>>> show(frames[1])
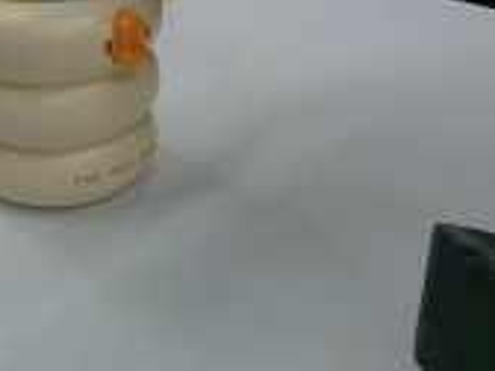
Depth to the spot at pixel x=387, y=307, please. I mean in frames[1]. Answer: Approximately 28.0 cm.
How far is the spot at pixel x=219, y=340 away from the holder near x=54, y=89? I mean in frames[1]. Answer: Approximately 12.4 cm.
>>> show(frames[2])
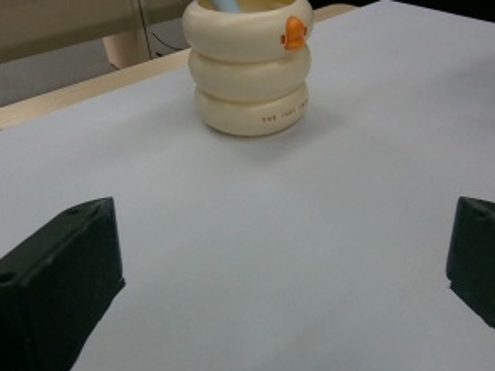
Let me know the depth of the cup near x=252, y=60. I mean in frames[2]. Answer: Approximately 26.7 cm.
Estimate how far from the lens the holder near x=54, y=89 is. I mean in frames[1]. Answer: Approximately 26.4 cm.
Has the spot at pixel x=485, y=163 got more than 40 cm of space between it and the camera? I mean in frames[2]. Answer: No.
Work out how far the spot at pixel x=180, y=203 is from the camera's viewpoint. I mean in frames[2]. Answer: Approximately 25.9 cm.
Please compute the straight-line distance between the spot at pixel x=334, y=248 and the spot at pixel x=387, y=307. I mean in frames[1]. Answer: Approximately 3.9 cm.
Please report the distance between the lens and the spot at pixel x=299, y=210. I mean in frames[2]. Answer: Approximately 24.9 cm.
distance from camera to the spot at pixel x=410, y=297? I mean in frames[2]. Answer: Approximately 19.5 cm.
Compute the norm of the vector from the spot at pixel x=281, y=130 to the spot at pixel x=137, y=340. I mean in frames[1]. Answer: Approximately 18.8 cm.
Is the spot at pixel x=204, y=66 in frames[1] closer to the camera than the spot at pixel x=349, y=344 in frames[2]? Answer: No.
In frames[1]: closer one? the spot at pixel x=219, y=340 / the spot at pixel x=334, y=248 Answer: The spot at pixel x=219, y=340.
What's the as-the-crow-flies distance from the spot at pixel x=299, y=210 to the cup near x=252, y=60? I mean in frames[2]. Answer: Approximately 11.4 cm.
